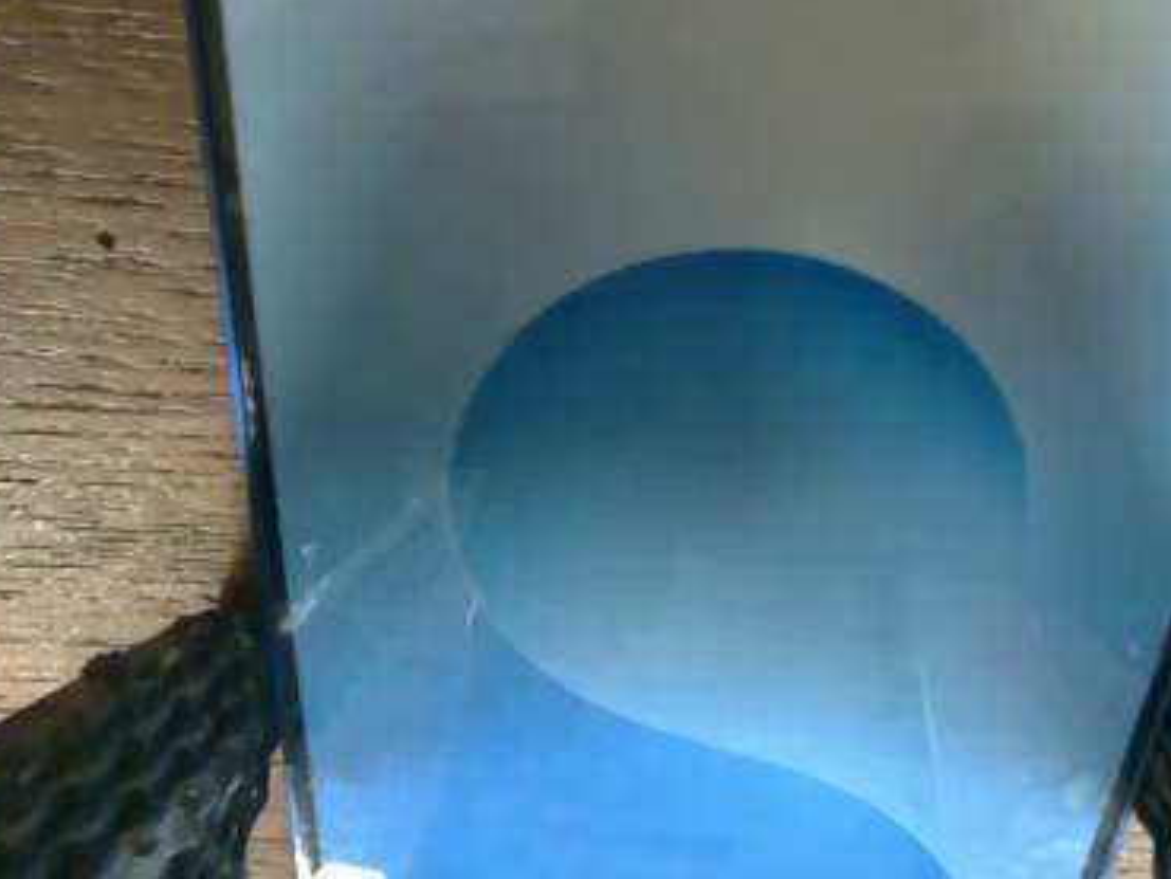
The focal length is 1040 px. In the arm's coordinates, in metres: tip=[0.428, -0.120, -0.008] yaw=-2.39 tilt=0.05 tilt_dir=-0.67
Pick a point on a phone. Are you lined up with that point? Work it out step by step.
Phone: at (791, 122)
Where the gripper would land: (708, 675)
Gap right in the image ≈ 0.005 m
Gap up in the image ≈ 0.053 m
Image right, in the arm's axes = (cos(yaw), sin(yaw)) = (cos(-2.39), sin(-2.39)) = (-0.731, -0.683)
Image up, in the arm's axes = (-sin(yaw), cos(yaw)) = (0.683, -0.731)
Move = gap right · image right + gap up · image up = 0.005 · (-0.731, -0.683) + 0.053 · (0.683, -0.731) = (0.033, -0.042) m
Goal = tip + move = (0.428, -0.120) + (0.033, -0.042) = (0.461, -0.162) m
Distance to move = √(0.033² + (-0.042)²) = 0.053 m
Lined up (within 0.02 m)? 0.053 ≥ 0.02, so no
